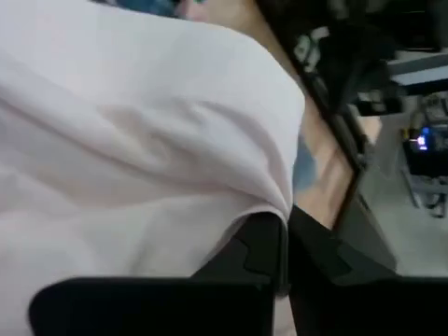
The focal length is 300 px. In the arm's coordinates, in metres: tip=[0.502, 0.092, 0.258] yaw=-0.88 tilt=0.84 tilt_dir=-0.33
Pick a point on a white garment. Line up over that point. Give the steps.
White garment: pixel (259, 205)
Going straight down, the gripper lands at: (70, 194)
Gap right in the picture ≈ -0.012 m (measured parallel to the ground, though from here the point appears right of the landing spot)
Gap up in the picture ≈ 0.006 m (measured parallel to the ground, though from here the point appears below the landing spot)
Picture right, in the arm's axes = (cos(yaw), sin(yaw)) = (cos(-0.88), sin(-0.88)) = (0.637, -0.771)
Picture up, in the arm's axes = (-sin(yaw), cos(yaw)) = (0.771, 0.637)
Move = gap right · picture right + gap up · picture up = -0.012 · (0.637, -0.771) + 0.006 · (0.771, 0.637) = (-0.003, 0.013) m
Goal = tip + move = (0.502, 0.092) + (-0.003, 0.013) = (0.499, 0.105) m
Distance to move = √((-0.003)² + 0.013²) = 0.013 m
Lined up to begin with (within 0.02 m)? 0.013 < 0.02, so yes
